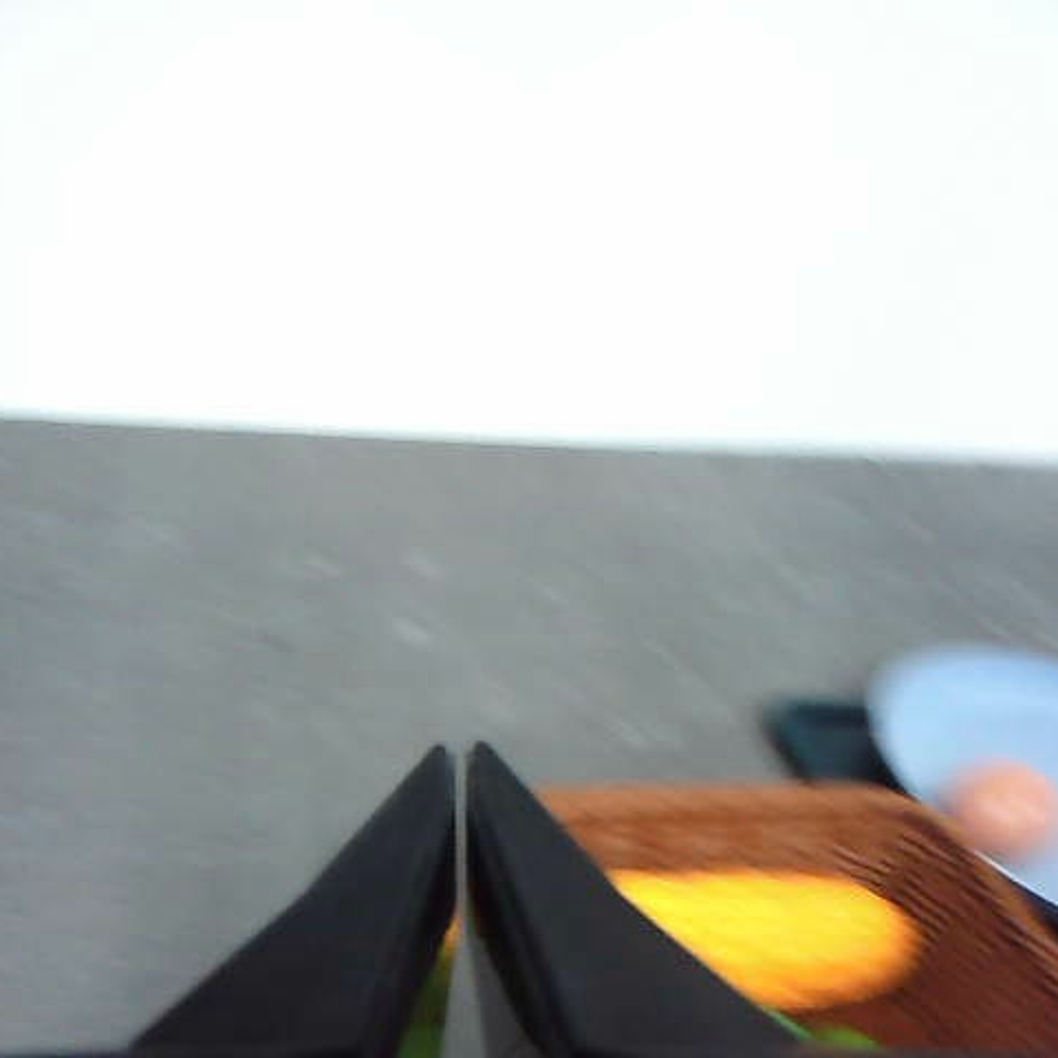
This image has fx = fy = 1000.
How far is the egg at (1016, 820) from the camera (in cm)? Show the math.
True size ≈ 4.6 cm
Edge pixels: (982, 766), (1035, 850)
Apparent size = √((1035 − 982)² + (850 − 766)²) = 99 px
Depth = focal length × true size ÷ apparent size = 1000 × 4.6 ÷ 99 = 46.5 cm
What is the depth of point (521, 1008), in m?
0.08
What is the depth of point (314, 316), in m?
0.77
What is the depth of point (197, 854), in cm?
43.4
